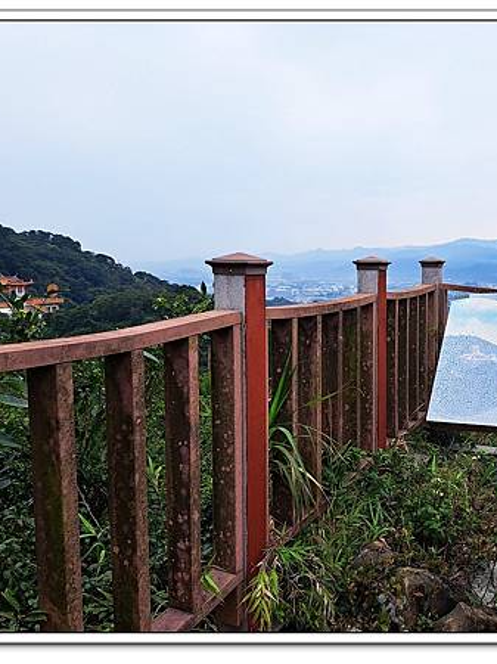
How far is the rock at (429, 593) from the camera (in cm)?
236.3
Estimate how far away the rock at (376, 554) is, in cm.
255.2
